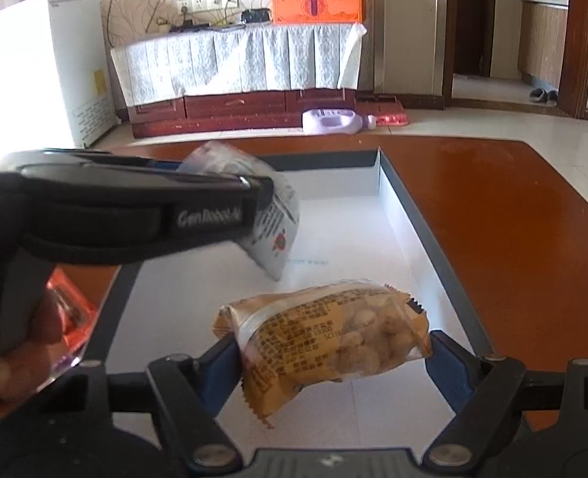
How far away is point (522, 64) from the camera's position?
2906mm

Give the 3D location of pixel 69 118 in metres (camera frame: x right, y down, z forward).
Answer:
(-1.147, -0.604, 1.762)

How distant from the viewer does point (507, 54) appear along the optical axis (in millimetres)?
2985

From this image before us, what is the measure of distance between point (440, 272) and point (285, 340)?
11.4 centimetres

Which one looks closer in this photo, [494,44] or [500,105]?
[500,105]

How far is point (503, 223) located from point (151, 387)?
0.953 feet

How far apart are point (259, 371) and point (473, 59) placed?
3.747m

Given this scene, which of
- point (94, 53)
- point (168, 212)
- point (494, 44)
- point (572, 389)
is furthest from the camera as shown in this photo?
point (494, 44)

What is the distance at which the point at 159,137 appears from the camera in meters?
1.996

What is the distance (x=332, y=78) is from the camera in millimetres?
1729

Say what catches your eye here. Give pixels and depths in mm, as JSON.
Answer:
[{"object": "table", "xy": [571, 255], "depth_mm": 249}, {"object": "yellow-orange snack packet", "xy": [327, 336], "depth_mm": 111}, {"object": "shallow box", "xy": [414, 217], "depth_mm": 234}]

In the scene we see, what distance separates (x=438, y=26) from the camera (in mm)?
1881

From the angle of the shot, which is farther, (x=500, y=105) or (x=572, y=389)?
(x=500, y=105)

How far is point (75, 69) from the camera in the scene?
1765 mm

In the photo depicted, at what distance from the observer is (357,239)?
277 mm

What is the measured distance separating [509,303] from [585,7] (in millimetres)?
2666

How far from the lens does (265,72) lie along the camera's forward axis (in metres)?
1.756

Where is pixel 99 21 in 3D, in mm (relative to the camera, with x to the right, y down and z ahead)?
(-1172, -1259, 1933)
